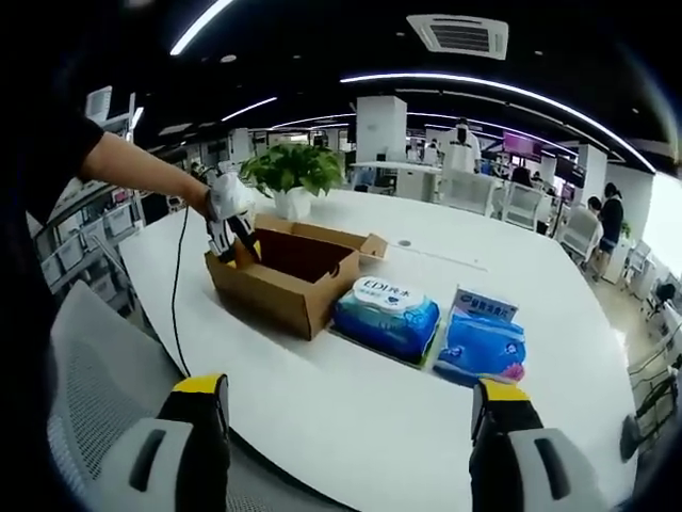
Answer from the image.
> how far away is pixel x=335, y=369 from the camera in this shot
28.9 cm
> distance from camera to pixel x=521, y=186?
177.1 cm
> How far apart, point to point, are pixel x=335, y=369 and pixel x=514, y=143?
344.1 cm
> what depth is pixel x=294, y=297 at
29.5 cm
> Distance, pixel x=311, y=256 to pixel x=368, y=394?
29.1 cm
> How far is pixel x=368, y=394 from where the picture was taken?
25.5 cm
